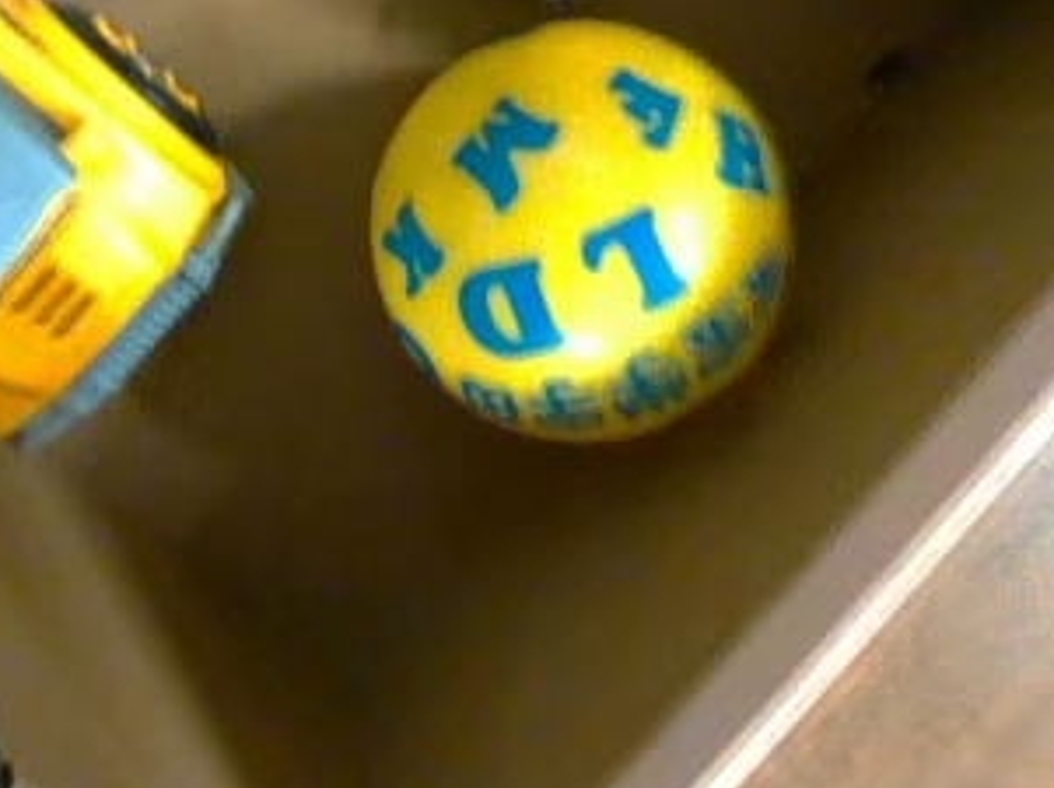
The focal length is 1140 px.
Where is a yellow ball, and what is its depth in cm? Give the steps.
Pixel: (583, 180)
Edge pixels: (372, 231), (789, 231)
Apparent span = 789 - 372 = 417 px
Physical span: about 6.2 cm
Depth = focal length * physical span / apparent span = 1140 * 6.2 / 417 = 16.9 cm
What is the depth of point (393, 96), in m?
0.206
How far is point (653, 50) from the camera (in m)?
0.166
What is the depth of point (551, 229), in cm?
15.7
